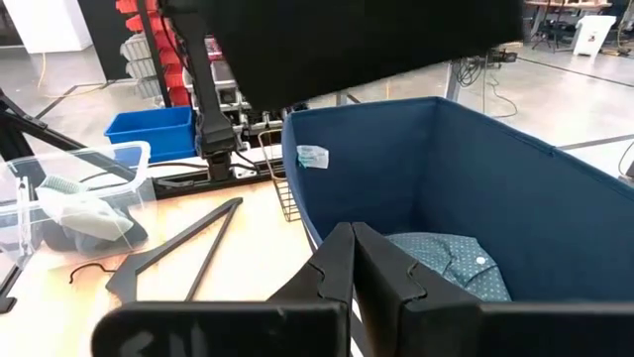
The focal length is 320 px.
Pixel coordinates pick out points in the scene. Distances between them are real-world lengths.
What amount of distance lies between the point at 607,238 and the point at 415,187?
0.985ft

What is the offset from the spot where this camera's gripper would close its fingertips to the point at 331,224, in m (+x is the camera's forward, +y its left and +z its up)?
(0.456, -0.012, -0.059)

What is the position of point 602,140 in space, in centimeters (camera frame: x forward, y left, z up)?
(290.8, -261.4, 37.3)

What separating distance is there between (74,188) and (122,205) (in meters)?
0.134

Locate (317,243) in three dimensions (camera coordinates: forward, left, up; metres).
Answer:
(0.261, 0.001, -0.051)

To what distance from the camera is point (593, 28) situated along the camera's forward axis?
544.2cm

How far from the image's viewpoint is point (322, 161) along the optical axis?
19.16 inches

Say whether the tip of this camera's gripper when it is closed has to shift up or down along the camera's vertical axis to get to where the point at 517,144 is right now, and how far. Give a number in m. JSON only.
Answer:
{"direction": "up", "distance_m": 0.067}

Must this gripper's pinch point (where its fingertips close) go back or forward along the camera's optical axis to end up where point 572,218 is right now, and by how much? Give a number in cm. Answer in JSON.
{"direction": "forward", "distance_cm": 24.1}

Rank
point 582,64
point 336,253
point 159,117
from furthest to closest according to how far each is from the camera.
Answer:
point 582,64, point 159,117, point 336,253

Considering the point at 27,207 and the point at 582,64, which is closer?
the point at 27,207

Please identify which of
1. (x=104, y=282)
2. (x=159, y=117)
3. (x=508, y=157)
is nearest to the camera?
(x=508, y=157)

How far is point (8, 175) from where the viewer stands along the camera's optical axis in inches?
23.25

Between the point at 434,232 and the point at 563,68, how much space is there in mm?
5992

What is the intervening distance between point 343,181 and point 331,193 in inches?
1.11

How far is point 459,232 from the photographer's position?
51.7 centimetres

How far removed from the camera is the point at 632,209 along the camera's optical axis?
0.297 meters

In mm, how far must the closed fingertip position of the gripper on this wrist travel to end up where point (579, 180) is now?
363

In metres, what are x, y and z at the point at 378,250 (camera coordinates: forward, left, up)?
(0.081, -0.015, -0.018)

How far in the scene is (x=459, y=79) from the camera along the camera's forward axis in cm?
291.3

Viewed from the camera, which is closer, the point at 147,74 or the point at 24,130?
the point at 24,130

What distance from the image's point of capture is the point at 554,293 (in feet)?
1.215

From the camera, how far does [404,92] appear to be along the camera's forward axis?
3871 mm

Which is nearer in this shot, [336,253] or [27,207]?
[336,253]

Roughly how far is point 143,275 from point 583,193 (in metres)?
0.650

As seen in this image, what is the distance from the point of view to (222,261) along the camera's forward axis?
0.583 meters

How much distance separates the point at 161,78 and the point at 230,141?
2286 millimetres
